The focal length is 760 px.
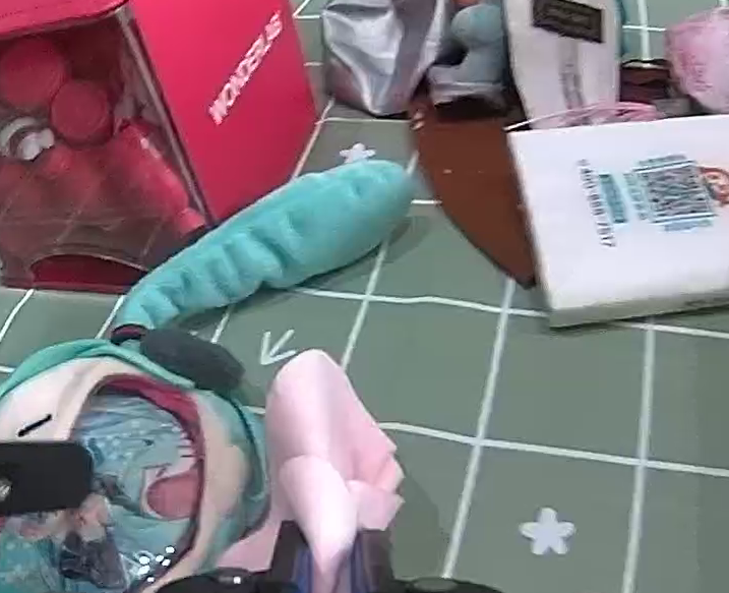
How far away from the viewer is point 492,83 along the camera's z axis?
0.287 metres

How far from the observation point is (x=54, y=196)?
249 millimetres

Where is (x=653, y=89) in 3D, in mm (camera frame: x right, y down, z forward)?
(122, -90, 300)

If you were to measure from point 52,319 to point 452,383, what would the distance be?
15.3 cm

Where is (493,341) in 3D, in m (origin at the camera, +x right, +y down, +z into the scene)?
(0.040, 0.013, 0.231)

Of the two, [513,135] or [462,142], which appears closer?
[513,135]

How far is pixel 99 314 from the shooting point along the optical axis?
0.269 meters

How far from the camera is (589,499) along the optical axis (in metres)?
0.191

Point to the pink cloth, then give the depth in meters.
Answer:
(327, 465), 0.138 meters

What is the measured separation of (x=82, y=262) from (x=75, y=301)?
0.051ft

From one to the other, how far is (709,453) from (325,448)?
116 millimetres

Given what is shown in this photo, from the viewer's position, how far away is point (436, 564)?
186mm

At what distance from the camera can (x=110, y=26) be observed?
0.191 metres

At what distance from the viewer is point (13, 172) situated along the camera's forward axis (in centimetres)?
24.5

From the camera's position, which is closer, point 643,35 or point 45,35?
point 45,35

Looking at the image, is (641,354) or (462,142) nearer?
(641,354)

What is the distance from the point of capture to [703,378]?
0.685 ft

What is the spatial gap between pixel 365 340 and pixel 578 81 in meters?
0.132
